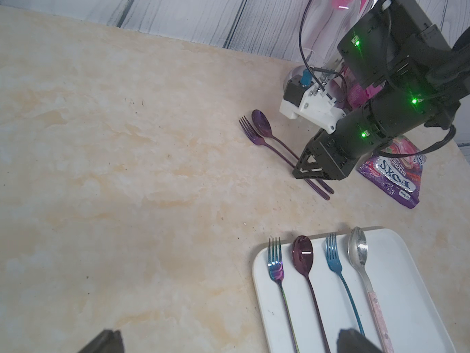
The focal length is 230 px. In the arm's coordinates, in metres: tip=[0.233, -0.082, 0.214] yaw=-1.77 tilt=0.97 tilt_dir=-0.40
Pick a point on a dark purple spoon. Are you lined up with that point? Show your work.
Dark purple spoon: pixel (301, 247)
Where the gripper would land if lowered vertically: (172, 326)
Offset right in the picture ≈ 0.174 m
Offset up in the picture ≈ 0.093 m
Picture right, in the arm's axes = (cos(yaw), sin(yaw)) = (cos(-1.77), sin(-1.77)) = (-0.198, -0.980)
Picture up, in the arm's axes = (-sin(yaw), cos(yaw)) = (0.980, -0.198)
Move = offset right · picture right + offset up · picture up = 0.174 · (-0.198, -0.980) + 0.093 · (0.980, -0.198) = (0.057, -0.189) m
New position = tip + move = (0.233, -0.082) + (0.057, -0.189) = (0.290, -0.271) m
Length of the move = √(0.057² + (-0.189)²) = 0.197 m
Lined up (within 0.02 m)? 0.197 ≥ 0.02, so no
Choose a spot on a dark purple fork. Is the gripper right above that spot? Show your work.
Dark purple fork: pixel (247, 127)
Where the gripper would land if lowered vertically: (172, 326)
Offset right in the picture ≈ 0.109 m
Offset up in the picture ≈ 0.298 m
Picture right, in the arm's axes = (cos(yaw), sin(yaw)) = (cos(-1.77), sin(-1.77)) = (-0.198, -0.980)
Picture up, in the arm's axes = (-sin(yaw), cos(yaw)) = (0.980, -0.198)
Move = offset right · picture right + offset up · picture up = 0.109 · (-0.198, -0.980) + 0.298 · (0.980, -0.198) = (0.270, -0.166) m
New position = tip + move = (0.233, -0.082) + (0.270, -0.166) = (0.503, -0.248) m
Length of the move = √(0.270² + (-0.166)²) = 0.317 m
Lined up (within 0.02 m)? 0.317 ≥ 0.02, so no
